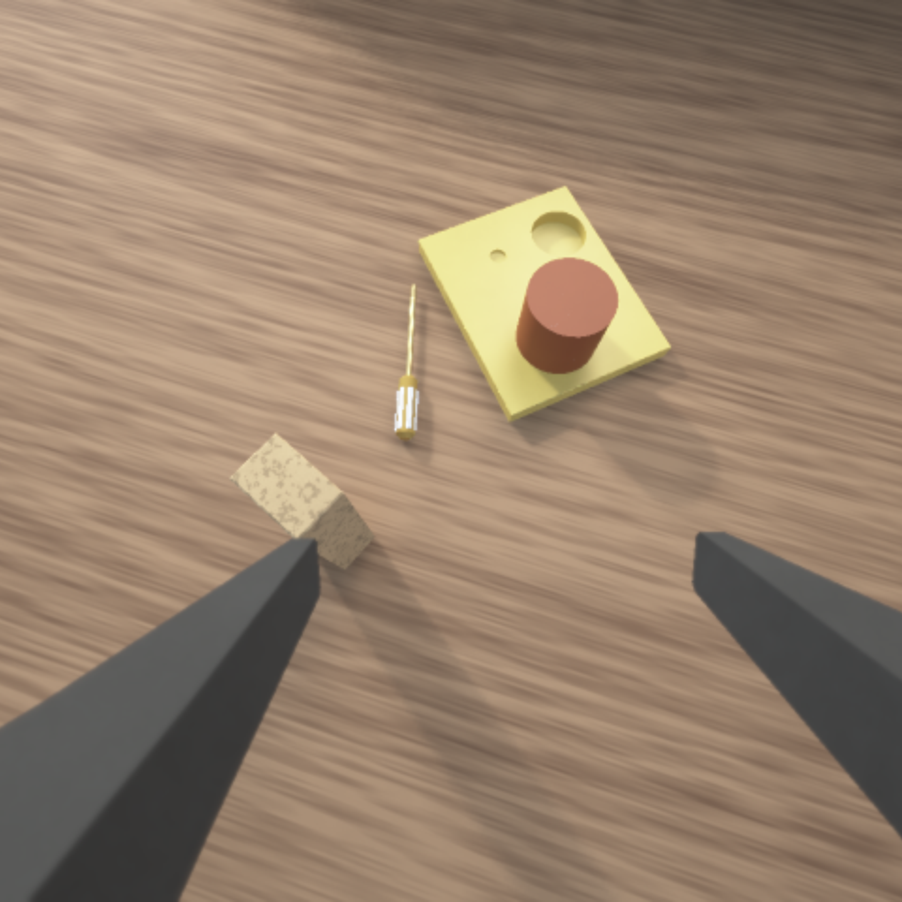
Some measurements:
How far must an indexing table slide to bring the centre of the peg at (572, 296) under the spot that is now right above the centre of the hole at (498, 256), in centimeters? 7.0
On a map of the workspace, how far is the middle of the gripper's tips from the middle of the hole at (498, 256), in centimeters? 22.1
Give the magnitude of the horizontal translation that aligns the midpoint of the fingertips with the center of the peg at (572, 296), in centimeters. 16.9
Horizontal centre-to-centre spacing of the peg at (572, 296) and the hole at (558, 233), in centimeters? 8.0
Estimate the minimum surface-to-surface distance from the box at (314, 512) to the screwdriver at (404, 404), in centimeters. 5.2
